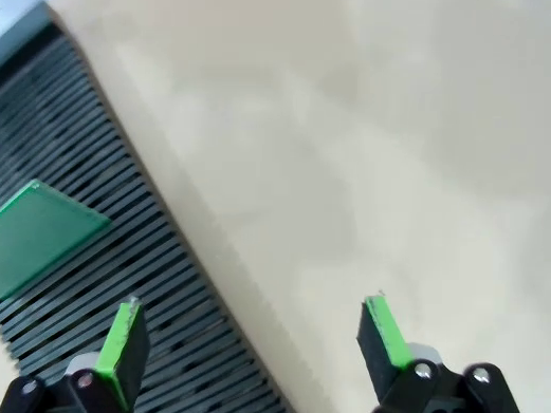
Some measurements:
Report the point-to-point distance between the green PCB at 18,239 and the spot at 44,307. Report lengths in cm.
~6.6 cm.

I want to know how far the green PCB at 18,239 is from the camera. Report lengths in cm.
~20.3 cm.

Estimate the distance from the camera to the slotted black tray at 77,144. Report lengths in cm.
~25.4 cm.

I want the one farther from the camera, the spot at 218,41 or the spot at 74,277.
The spot at 218,41.

